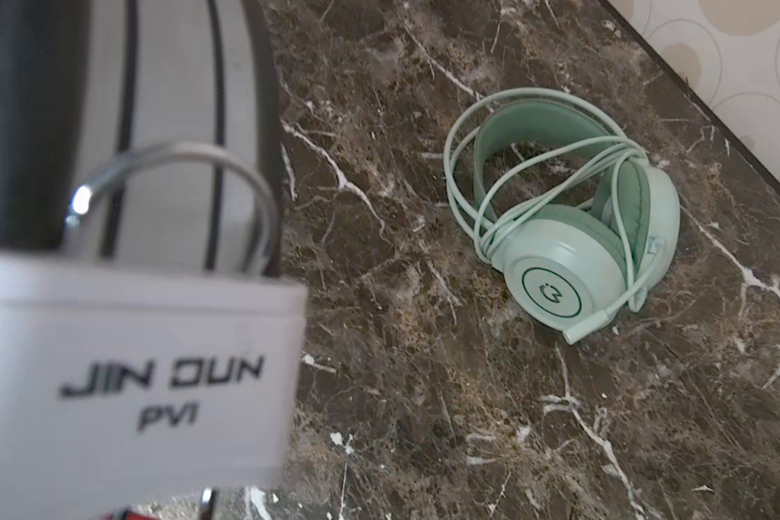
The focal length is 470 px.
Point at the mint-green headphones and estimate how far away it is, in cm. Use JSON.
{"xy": [579, 258], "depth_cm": 32.7}
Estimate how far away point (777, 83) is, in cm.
47.3
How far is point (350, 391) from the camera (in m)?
0.376
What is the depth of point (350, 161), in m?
0.445
